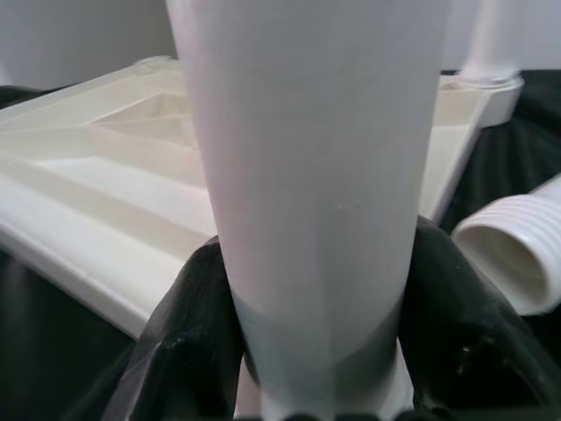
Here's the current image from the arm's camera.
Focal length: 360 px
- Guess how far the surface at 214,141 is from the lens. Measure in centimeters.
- Approximately 5.3 centimeters.
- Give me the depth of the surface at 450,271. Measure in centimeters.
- Approximately 6.1 centimeters.
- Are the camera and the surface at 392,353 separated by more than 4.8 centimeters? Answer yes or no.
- Yes.
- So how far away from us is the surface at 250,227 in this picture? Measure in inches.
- Approximately 2.1 inches.
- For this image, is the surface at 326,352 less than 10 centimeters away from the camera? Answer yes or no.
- Yes.
